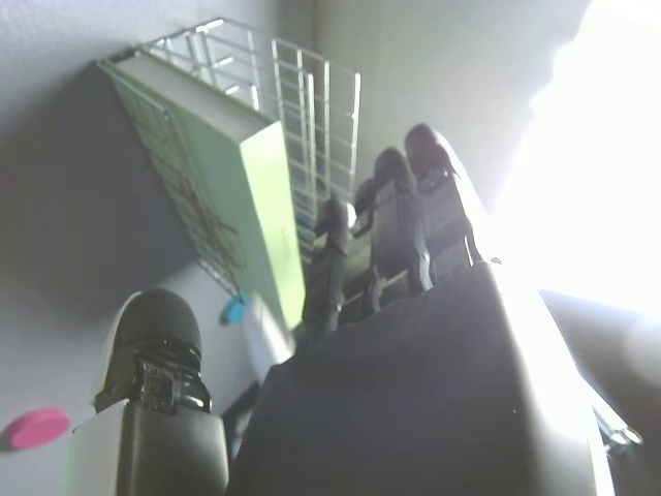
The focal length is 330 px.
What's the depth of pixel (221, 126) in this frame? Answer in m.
0.177 m.
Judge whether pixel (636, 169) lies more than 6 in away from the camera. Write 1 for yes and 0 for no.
1
